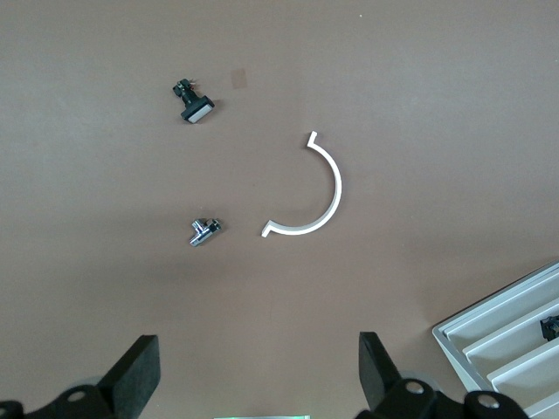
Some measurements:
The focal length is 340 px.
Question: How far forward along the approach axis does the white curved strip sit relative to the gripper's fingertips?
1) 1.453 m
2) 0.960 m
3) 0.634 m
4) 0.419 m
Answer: 4

